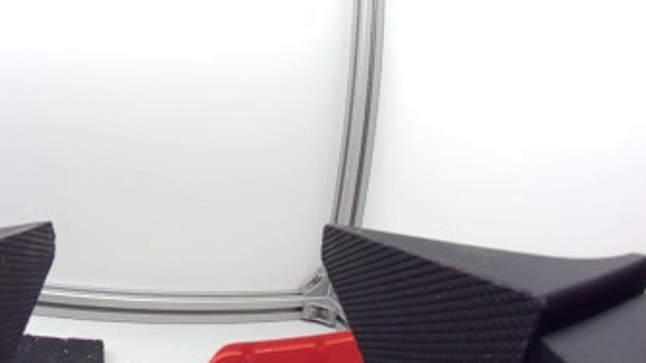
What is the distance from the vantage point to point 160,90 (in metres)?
0.58

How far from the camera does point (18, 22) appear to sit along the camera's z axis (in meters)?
0.47

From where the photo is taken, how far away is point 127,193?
23.06 inches

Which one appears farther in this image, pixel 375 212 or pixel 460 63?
pixel 375 212

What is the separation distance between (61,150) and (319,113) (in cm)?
40.0

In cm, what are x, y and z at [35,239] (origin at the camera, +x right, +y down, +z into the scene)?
(-6.1, 1.5, 8.1)

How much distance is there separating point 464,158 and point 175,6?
44.6cm

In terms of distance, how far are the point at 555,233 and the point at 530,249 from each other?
0.04 meters

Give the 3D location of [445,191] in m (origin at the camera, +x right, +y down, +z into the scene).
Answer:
(0.160, 0.016, 0.559)

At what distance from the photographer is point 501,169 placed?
47.8cm

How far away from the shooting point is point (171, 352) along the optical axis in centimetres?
52.3

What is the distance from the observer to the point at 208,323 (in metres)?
0.63

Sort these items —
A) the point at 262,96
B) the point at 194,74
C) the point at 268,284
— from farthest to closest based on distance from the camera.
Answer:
the point at 268,284
the point at 262,96
the point at 194,74

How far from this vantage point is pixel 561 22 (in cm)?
39.6

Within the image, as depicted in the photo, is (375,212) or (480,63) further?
(375,212)

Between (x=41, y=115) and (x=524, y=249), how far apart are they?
24.71 inches

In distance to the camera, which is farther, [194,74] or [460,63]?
[194,74]

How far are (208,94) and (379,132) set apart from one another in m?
0.27

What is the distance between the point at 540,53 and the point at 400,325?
441 millimetres

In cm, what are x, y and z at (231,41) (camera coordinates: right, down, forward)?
(-13.1, -20.6, 62.0)

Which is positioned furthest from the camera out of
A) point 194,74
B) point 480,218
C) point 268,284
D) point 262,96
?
point 268,284

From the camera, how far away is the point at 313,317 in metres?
0.70

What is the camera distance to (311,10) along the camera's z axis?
67.2 centimetres
